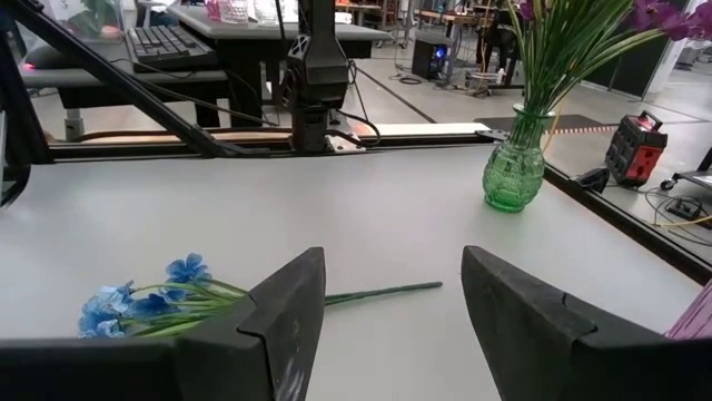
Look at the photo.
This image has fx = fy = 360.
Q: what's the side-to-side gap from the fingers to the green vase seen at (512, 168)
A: 18.1 centimeters right to line up with the green vase seen at (512, 168).
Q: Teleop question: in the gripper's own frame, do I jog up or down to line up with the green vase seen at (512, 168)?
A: For pointing at the green vase seen at (512, 168), the required vertical shift in gripper coordinates is down.
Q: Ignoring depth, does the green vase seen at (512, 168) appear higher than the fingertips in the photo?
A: Yes.
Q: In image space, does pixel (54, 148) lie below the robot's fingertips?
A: No.
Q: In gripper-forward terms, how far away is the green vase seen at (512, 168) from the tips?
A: 34.6 centimeters along the approach axis.
